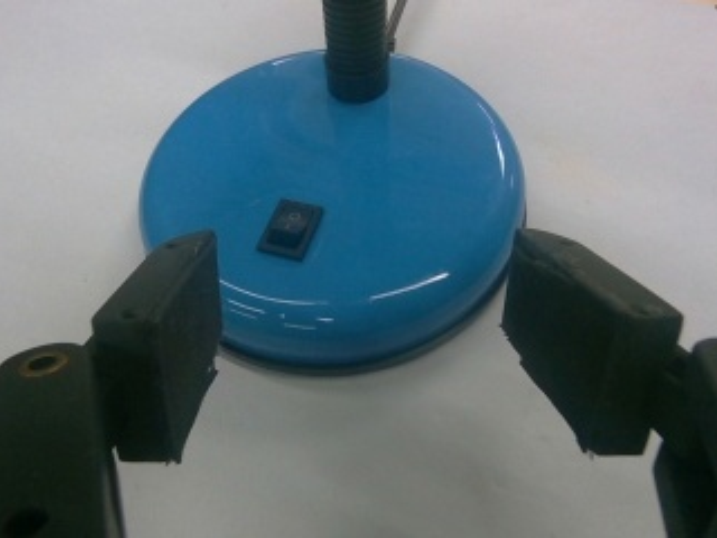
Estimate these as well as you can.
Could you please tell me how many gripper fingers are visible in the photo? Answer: There are two gripper fingers visible.
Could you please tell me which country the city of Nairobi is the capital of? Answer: Kenya
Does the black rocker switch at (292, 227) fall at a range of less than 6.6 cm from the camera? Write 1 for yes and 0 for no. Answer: 0
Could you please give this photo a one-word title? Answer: Lamp
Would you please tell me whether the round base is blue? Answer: Yes, it is blue.
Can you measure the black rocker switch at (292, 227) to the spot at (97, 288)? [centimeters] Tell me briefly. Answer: Just about 8.0 cm.
